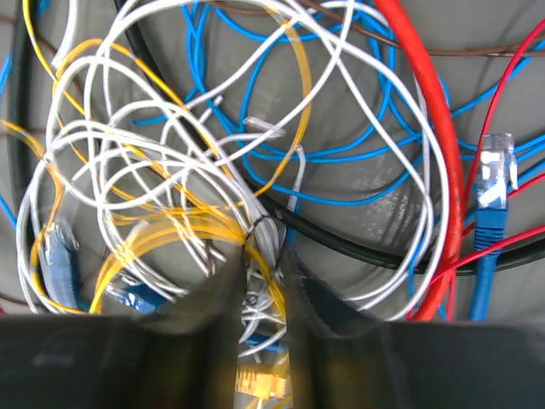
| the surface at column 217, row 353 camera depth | 61 millimetres |
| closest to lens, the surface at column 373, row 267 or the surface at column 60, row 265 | the surface at column 373, row 267 |
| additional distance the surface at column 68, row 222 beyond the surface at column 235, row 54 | 39 millimetres |
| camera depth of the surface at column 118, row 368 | 31 millimetres |
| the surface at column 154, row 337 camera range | 38 millimetres |
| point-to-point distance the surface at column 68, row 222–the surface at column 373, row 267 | 145 millimetres |
